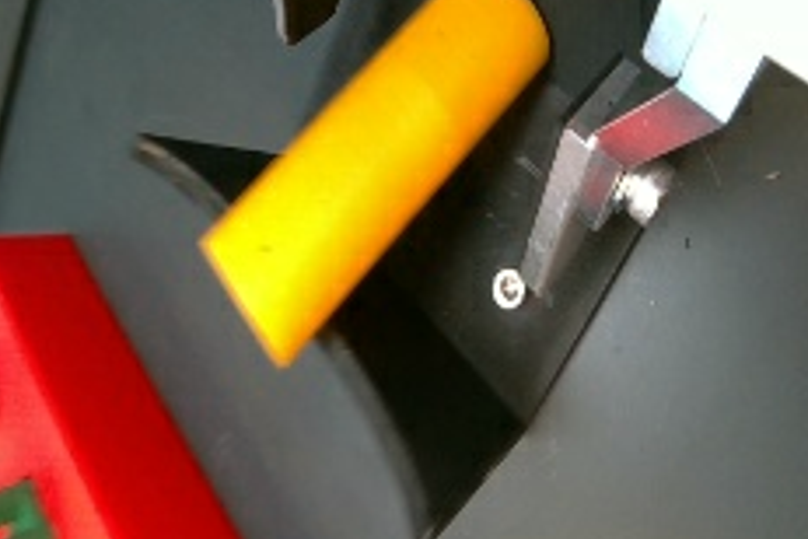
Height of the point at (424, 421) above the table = 51 millimeters
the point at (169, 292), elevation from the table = 0 millimeters
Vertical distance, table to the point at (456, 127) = 42 millimeters
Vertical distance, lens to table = 178 millimeters
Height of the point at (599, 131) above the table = 65 millimeters
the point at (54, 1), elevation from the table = 0 millimeters
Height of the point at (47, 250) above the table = 17 millimeters
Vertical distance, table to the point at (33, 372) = 49 millimeters
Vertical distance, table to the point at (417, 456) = 62 millimeters
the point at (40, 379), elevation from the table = 48 millimeters
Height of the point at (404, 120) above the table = 53 millimeters
